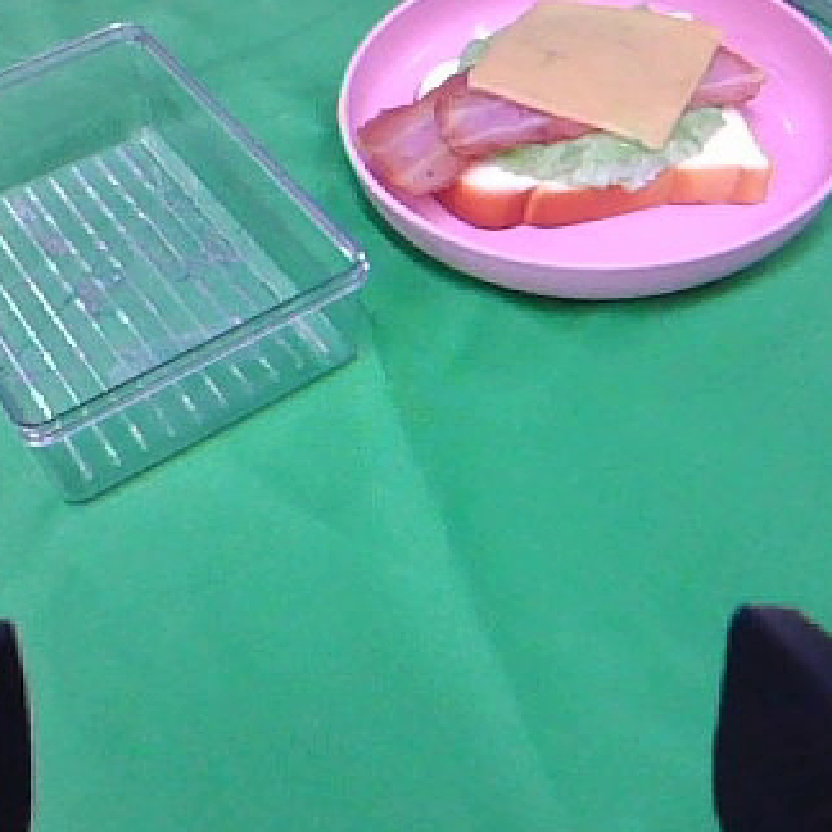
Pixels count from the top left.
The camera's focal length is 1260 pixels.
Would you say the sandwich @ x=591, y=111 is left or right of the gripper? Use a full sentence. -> Relative to the gripper, the sandwich @ x=591, y=111 is on the right.
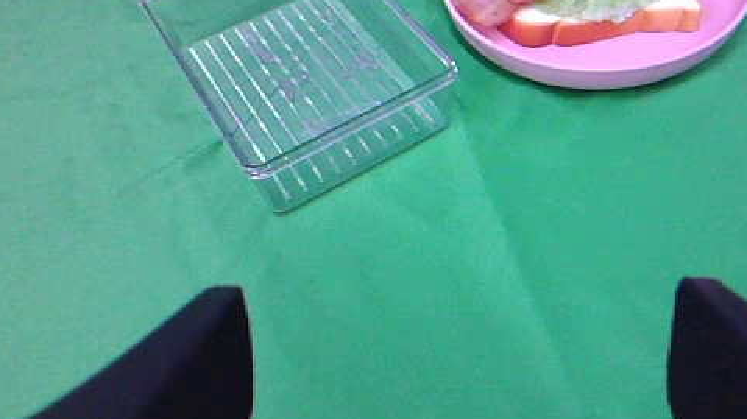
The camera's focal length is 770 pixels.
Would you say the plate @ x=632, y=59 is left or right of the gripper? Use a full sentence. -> Relative to the gripper, the plate @ x=632, y=59 is on the right.
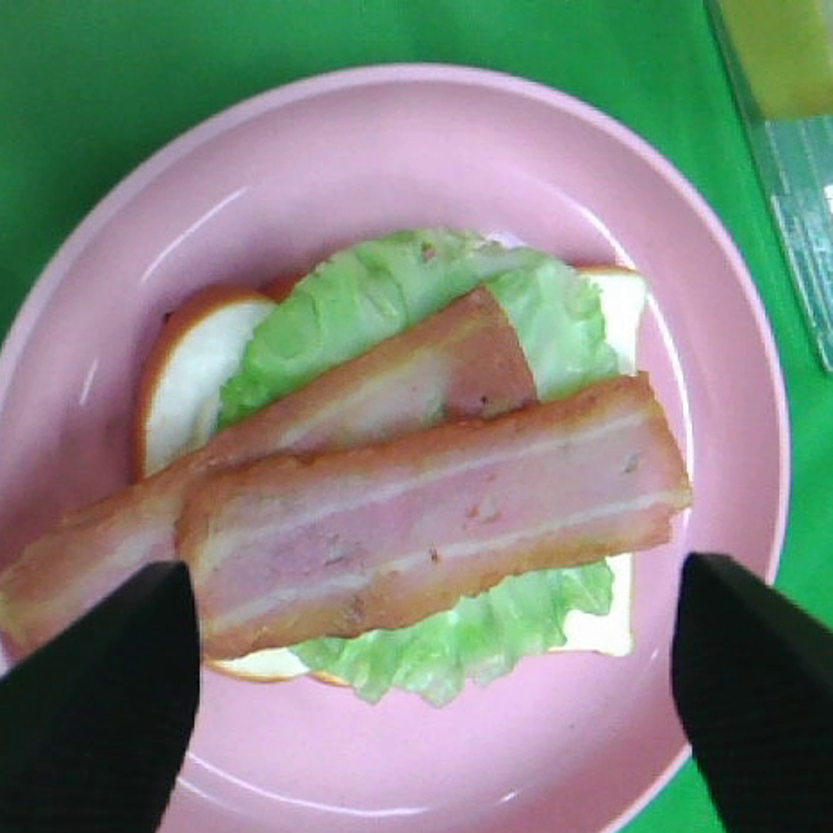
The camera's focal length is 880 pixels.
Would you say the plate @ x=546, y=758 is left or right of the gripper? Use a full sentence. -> Relative to the gripper, the plate @ x=546, y=758 is on the right.
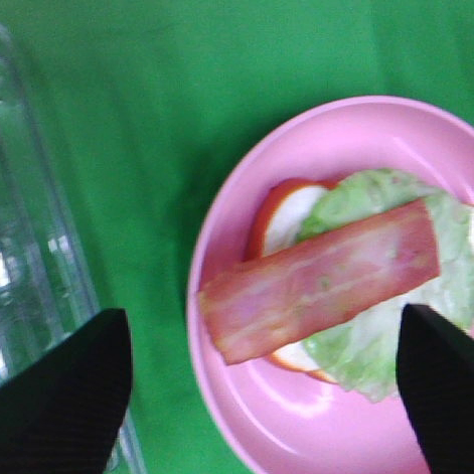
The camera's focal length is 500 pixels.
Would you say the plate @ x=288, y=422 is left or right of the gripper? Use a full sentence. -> Relative to the gripper, the plate @ x=288, y=422 is on the right.
